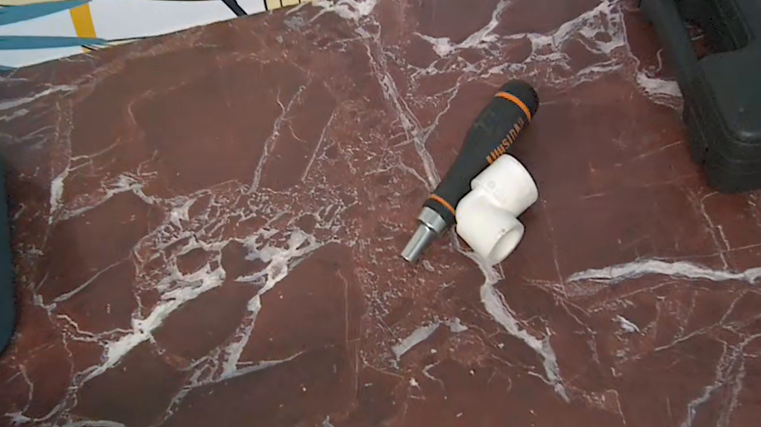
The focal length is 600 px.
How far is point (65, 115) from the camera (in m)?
0.553
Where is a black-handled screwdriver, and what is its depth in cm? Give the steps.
Pixel: (511, 109)
Edges: (401, 253), (529, 84)
Size in the image = sqrt((529 - 401)^2 + (253 - 84)^2) = 212 px
Actual size: about 14.8 cm
Distance from the camera = focal length * actual size / size in the image = 600 * 14.8 / 212 = 41.9 cm
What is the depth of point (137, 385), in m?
0.406
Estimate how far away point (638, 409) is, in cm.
35.3
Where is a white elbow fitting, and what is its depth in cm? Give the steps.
Pixel: (504, 190)
Edges: (473, 248), (523, 166)
Size in the image = sqrt((523 - 473)^2 + (248 - 166)^2) = 96 px
Actual size: about 6.2 cm
Distance from the camera = focal length * actual size / size in the image = 600 * 6.2 / 96 = 38.8 cm
